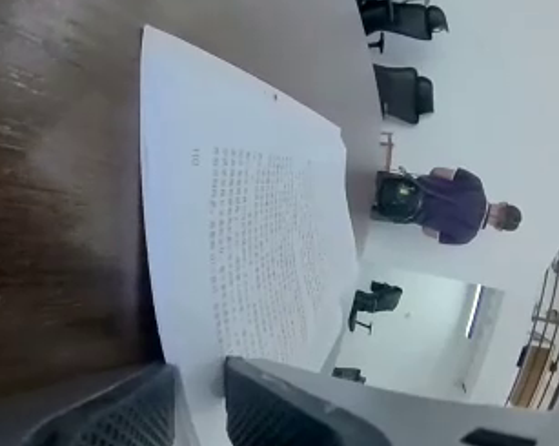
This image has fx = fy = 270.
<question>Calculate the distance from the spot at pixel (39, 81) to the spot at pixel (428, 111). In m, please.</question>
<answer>2.869 meters</answer>
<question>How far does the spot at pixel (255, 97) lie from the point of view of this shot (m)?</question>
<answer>0.146 meters</answer>
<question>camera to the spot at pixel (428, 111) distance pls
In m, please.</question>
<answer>2.364 meters</answer>
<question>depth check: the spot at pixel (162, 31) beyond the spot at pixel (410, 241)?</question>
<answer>no</answer>
